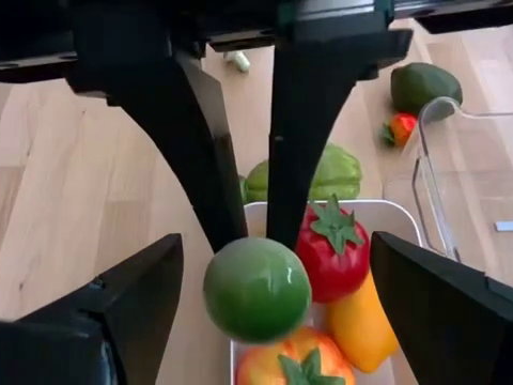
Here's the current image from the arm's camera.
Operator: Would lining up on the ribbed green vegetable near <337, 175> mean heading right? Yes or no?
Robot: yes
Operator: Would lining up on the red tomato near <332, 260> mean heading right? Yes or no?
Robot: yes
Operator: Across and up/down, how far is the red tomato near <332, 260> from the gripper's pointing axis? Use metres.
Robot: right: 0.047 / down: 0.059
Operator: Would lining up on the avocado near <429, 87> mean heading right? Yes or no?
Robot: yes
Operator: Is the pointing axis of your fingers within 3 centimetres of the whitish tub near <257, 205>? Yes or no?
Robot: no
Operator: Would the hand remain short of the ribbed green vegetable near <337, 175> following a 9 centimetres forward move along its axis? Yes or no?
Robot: yes
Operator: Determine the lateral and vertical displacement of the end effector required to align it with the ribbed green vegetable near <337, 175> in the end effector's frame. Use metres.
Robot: right: 0.072 / down: 0.034
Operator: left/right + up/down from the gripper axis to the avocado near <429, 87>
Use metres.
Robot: right: 0.184 / up: 0.034
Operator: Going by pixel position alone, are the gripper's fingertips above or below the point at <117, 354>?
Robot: above
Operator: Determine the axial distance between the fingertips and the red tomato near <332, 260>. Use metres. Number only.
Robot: 0.092
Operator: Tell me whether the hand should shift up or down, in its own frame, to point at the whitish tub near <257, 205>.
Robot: down
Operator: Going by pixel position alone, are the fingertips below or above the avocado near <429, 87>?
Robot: below
